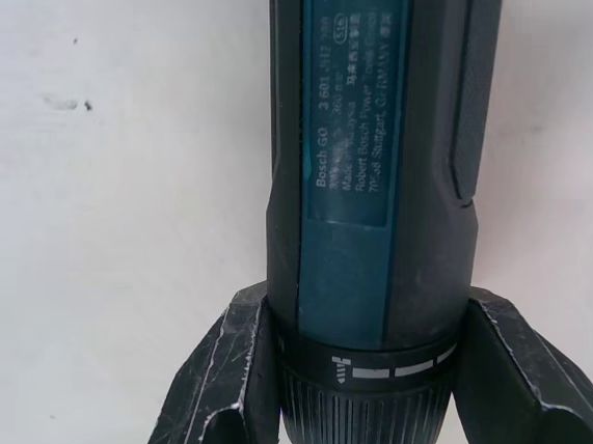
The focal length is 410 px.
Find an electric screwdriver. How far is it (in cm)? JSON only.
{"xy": [381, 82], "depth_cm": 5.7}
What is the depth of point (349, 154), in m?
0.061
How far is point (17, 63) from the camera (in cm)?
8.1
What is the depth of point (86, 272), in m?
0.100
